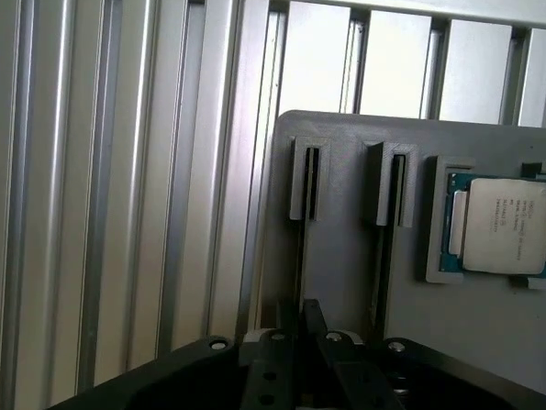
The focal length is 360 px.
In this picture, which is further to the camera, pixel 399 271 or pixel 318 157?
pixel 399 271

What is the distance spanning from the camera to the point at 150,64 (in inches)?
6.95

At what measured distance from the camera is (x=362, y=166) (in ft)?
0.563

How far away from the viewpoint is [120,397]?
0.248 ft

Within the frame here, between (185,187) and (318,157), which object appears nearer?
(318,157)

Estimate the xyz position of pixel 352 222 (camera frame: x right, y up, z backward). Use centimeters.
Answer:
(3.8, -0.8, -17.2)

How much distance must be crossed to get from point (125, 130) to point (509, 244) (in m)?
0.187

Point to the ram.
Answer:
(300,267)

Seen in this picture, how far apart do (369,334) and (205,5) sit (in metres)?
0.178

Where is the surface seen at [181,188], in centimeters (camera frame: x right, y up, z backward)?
(-4.6, 0.8, -18.0)

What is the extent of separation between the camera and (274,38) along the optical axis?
17.7cm

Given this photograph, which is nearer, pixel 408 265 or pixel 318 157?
pixel 318 157

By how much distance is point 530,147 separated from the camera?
17.2 cm

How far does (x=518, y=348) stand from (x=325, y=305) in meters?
0.098

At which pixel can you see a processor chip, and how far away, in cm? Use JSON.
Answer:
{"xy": [503, 225], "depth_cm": 16.0}

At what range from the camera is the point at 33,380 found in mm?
180

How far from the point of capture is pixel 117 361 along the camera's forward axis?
7.10 inches

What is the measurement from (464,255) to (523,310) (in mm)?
49

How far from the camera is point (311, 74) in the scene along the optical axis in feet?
0.577
